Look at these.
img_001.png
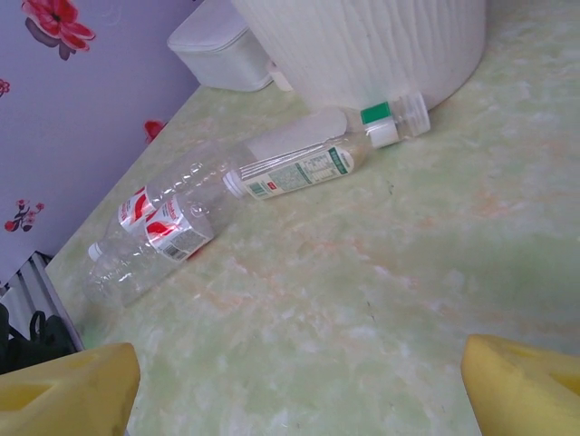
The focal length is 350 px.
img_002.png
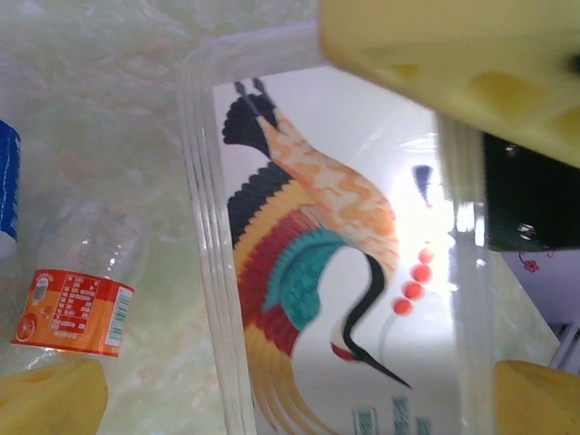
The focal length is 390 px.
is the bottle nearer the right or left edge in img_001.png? Right.
